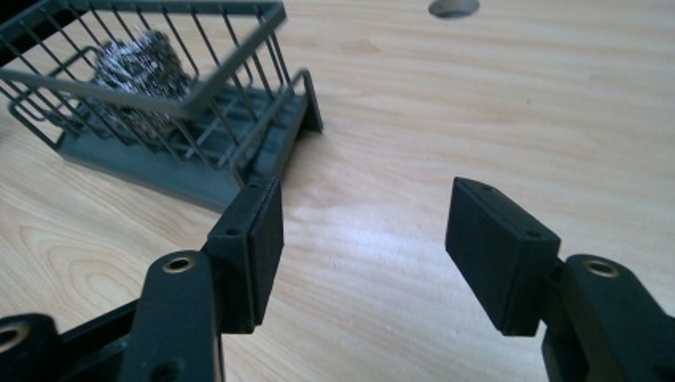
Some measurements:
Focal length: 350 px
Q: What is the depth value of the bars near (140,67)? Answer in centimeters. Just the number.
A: 20.6
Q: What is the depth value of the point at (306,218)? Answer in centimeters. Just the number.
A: 22.7
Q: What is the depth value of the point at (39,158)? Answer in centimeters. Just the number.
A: 32.7
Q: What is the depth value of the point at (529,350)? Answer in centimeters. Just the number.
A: 16.1
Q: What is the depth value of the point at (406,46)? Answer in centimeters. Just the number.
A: 32.3
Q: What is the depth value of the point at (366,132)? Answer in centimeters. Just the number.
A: 26.4
